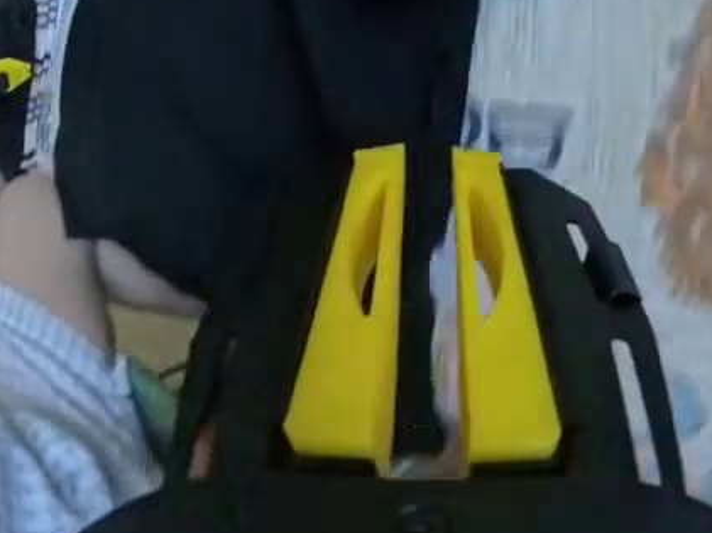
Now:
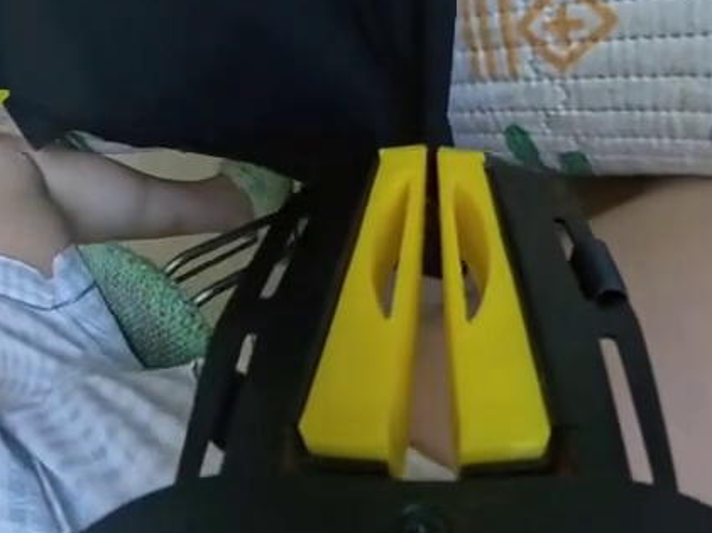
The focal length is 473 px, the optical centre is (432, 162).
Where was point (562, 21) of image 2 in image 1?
hidden
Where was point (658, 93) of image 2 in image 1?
hidden
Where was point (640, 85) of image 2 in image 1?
hidden
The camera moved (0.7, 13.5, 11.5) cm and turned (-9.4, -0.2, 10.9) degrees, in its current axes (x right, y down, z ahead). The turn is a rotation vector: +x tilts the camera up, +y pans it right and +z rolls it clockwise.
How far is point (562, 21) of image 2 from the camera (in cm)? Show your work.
Same point in image 1: hidden, so can't triangulate
Estimated depth ≈ 16.3 cm
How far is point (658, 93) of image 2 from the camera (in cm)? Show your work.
Same point in image 1: hidden, so can't triangulate
Estimated depth ≈ 15.7 cm
